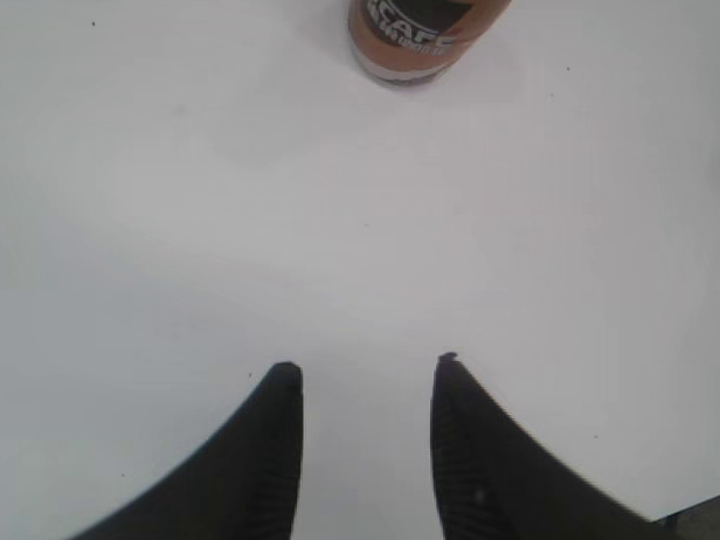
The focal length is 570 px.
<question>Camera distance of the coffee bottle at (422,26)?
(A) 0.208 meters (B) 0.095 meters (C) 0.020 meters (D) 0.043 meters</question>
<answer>(A)</answer>
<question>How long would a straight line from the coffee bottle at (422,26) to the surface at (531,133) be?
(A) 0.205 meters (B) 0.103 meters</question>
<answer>(B)</answer>
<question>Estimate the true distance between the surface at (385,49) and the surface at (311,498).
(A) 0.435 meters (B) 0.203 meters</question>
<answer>(B)</answer>
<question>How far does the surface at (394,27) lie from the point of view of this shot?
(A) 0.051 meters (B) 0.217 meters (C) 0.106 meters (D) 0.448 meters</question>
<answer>(B)</answer>
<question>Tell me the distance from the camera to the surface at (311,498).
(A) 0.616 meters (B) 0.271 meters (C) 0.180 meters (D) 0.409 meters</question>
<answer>(B)</answer>
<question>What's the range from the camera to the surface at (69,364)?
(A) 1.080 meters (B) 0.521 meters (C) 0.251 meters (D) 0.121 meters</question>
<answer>(C)</answer>
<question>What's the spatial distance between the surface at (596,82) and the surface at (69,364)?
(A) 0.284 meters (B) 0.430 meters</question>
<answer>(A)</answer>
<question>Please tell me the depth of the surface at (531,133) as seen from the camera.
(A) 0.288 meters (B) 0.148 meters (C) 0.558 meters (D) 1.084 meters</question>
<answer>(A)</answer>
